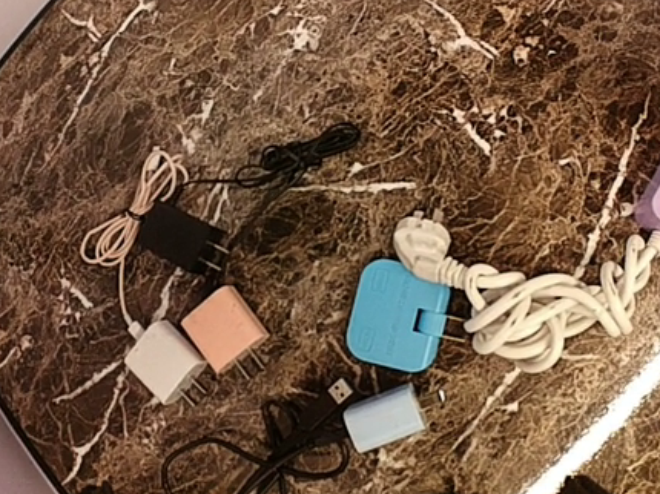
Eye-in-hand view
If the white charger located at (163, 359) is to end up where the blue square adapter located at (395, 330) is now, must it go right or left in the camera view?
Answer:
Right
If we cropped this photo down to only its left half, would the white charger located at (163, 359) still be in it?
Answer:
Yes
